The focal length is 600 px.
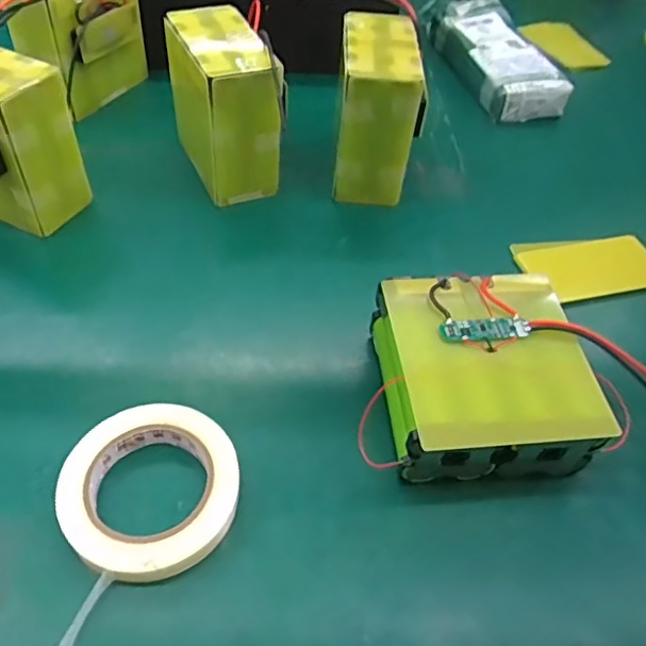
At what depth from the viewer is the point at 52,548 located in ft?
1.283

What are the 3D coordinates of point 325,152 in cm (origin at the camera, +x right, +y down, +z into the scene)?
(0.2, -19.6, 68.1)

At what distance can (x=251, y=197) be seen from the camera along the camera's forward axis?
0.627 metres

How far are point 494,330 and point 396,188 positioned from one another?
0.241 m

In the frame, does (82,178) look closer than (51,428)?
No

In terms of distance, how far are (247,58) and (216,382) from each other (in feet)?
0.958

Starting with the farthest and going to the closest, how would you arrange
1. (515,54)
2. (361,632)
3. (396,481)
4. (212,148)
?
(515,54) > (212,148) > (396,481) > (361,632)

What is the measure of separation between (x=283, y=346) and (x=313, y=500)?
136 mm

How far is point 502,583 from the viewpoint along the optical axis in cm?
40.1

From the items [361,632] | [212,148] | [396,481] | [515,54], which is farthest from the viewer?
[515,54]

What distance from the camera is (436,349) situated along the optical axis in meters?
0.421

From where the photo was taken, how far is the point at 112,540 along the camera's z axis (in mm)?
376

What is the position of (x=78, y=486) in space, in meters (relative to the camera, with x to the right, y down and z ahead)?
(-0.161, 0.107, 0.395)

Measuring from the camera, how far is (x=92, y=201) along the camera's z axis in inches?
23.70

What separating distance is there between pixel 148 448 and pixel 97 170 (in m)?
0.352

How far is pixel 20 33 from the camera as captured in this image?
2.066ft

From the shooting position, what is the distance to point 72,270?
554 millimetres

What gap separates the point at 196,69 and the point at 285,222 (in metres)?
0.171

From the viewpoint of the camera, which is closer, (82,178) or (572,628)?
(572,628)

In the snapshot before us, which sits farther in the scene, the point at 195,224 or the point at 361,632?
the point at 195,224

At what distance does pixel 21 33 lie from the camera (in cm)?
62.8

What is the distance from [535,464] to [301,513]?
170 mm

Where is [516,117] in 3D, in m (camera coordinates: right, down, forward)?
(0.245, -0.260, 0.754)
